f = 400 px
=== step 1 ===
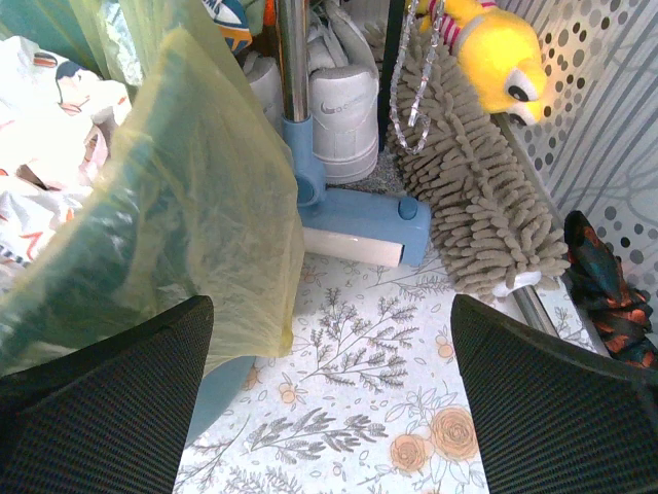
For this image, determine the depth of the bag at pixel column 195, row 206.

The bag at pixel column 195, row 206 sits about 13.7 cm away.

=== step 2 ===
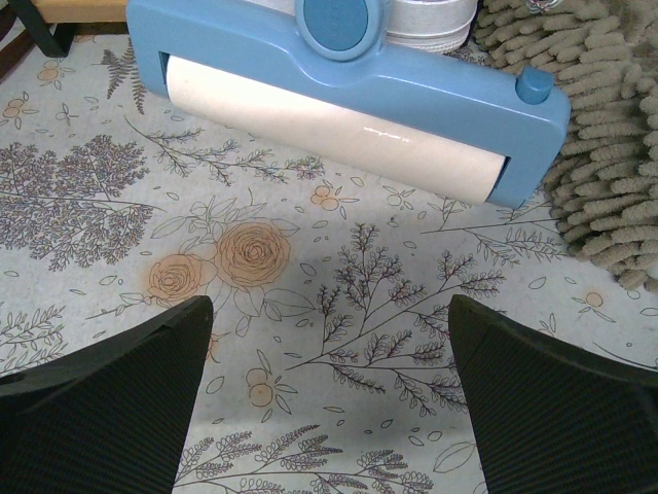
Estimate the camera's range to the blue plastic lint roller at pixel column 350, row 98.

19.3 cm from the camera.

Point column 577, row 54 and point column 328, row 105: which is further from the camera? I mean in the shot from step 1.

Point column 577, row 54 is more distant.

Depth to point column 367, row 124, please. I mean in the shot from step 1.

Estimated at 32.8 cm.

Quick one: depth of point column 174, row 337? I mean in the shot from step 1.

11.3 cm from the camera.

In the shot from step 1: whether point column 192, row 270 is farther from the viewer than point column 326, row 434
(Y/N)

N.

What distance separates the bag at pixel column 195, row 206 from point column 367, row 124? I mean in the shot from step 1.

22.4 cm

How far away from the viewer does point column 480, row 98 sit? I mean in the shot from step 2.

Point column 480, row 98 sits about 17.8 cm away.

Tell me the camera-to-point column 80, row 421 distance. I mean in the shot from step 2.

Depth: 7.1 cm.

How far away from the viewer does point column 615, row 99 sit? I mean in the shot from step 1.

Point column 615, row 99 sits about 35.5 cm away.

